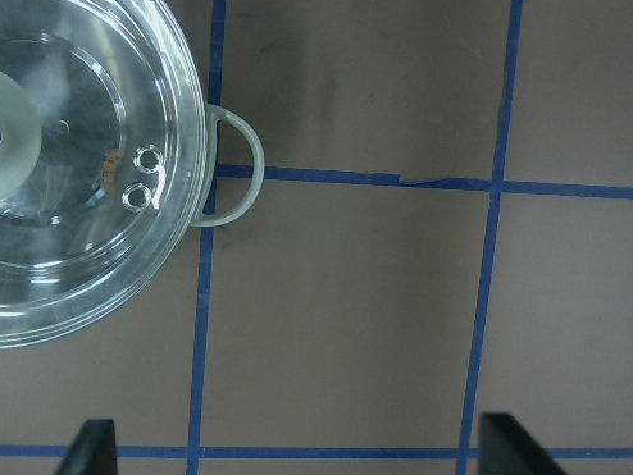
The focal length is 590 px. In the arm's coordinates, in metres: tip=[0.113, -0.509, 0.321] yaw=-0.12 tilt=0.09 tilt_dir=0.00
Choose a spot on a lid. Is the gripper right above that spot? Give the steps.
Lid: at (21, 108)
Where the gripper would land: (227, 251)
Error right in the picture ≈ -0.107 m
Error up in the picture ≈ 0.099 m
Picture right, in the arm's axes = (cos(yaw), sin(yaw)) = (cos(-0.12), sin(-0.12)) = (0.993, -0.120)
Picture up, in the arm's axes = (-sin(yaw), cos(yaw)) = (0.120, 0.993)
Move = error right · picture right + error up · picture up = -0.107 · (0.993, -0.120) + 0.099 · (0.120, 0.993) = (-0.094, 0.111) m
New position = tip + move = (0.113, -0.509) + (-0.094, 0.111) = (0.019, -0.398) m
Distance to move = √((-0.094)² + 0.111²) = 0.145 m
Lined up (within 0.02 m)? 0.145 ≥ 0.02, so no
